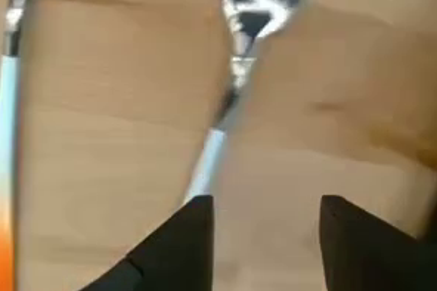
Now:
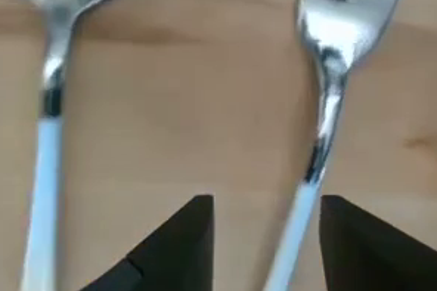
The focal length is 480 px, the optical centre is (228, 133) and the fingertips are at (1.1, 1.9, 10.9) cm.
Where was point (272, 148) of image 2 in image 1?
[195, 98]
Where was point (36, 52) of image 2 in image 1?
[3, 3]
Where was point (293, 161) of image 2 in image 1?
[210, 110]
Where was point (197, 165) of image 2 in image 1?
[131, 105]
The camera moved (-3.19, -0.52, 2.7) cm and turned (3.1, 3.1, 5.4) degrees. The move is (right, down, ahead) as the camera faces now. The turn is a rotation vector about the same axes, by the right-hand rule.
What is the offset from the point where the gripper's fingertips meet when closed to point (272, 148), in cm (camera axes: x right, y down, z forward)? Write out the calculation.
Match in image 1: (195, 98)
Lens distortion: small
Corrected for the turn = (195, 98) rotated by (-3.1, -3.1, -5.4) degrees = (167, 128)
Parallax in x = 167 - 272 = -105 px
Pixels from centre = 167 - 228 = -61 px
Depth = (focal length × move right - pixels from centre × move ahead) / parallax = (480 × (-3.19) - (-61) × 2.7) / (-105) = (-1531.2 - (-164.7)) / (-105) = -1366.5 / (-105) = 13.0 cm
Right of the camera = (x - centre x) × depth / focal length = (272 - 228) × 13.0 / 480 = 1.2 cm
Down from the camera = (y - centre y) × depth / focal length = (148 - 133) × 13.0 / 480 = 0.4 cm
From the fingertips = (right, down, depth) - fingertips = (1.2, 0.4, 13.0) - (1.1, 1.9, 10.9) = (0.1, -1.5, 2.1) cm
If I closed now, would that point be between the fingertips? no
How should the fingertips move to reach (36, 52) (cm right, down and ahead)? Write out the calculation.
Match in image 1: (3, 3)
Lens distortion: small
Corrected for the turn = (3, 3) rotated by (-3.1, -3.1, -5.4) degrees = (-37, 50)
Parallax in x = -37 - 36 = -73 px
Pixels from centre = -37 - 228 = -265 px
Depth = (focal length × move right - pixels from centre × move ahead) / parallax = (480 × (-3.19) - (-265) × 2.7) / (-73) = (-1531.2 - (-715.5)) / (-73) = -815.7 / (-73) = 11.2 cm
Right of the camera = (x - centre x) × depth / focal length = (36 - 228) × 11.2 / 480 = -4.5 cm
Down from the camera = (y - centre y) × depth / focal length = (52 - 133) × 11.2 / 480 = -1.9 cm
From the fingertips = (right, down, depth) - fingertips = (-4.5, -1.9, 11.2) - (1.1, 1.9, 10.9) = (-5.6, -3.8, 0.3) cm
If I closed now, would that point be between the fingertips? no
